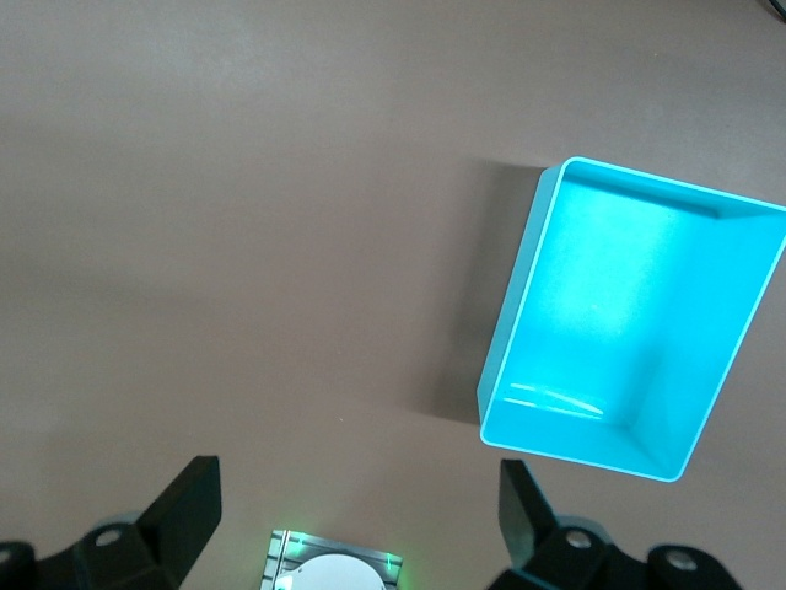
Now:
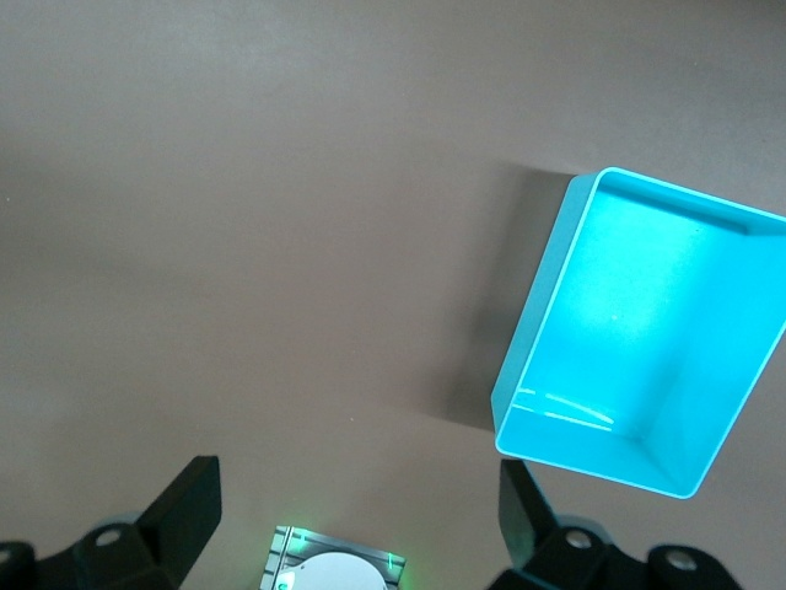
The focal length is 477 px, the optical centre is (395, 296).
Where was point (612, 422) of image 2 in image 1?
[599, 411]
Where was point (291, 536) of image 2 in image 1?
[288, 540]
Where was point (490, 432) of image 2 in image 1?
[477, 425]
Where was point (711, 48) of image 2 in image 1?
[670, 39]
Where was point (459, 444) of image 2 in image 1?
[449, 440]
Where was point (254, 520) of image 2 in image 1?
[251, 525]
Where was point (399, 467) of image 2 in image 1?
[391, 466]
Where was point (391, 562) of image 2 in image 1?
[389, 562]
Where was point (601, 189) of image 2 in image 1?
[567, 180]
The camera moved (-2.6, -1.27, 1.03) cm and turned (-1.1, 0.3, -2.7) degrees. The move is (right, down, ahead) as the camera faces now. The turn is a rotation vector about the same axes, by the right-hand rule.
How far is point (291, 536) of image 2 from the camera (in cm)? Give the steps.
In image 1: (288, 540)
Lens distortion: small
With the camera's turn undone = (288, 540) rotated by (1.1, -0.3, 2.7) degrees = (275, 524)
Disparity in x = 275 - 291 = -16 px
Pixels from centre = 275 - 395 = -120 px
Depth = (focal length * move right - pixels from centre * move ahead) / disparity = (477 * (-2.6) - (-120) * 1.03) / (-16) = (-1240.2 - (-123.6)) / (-16) = -1116.6 / (-16) = 69.8 cm
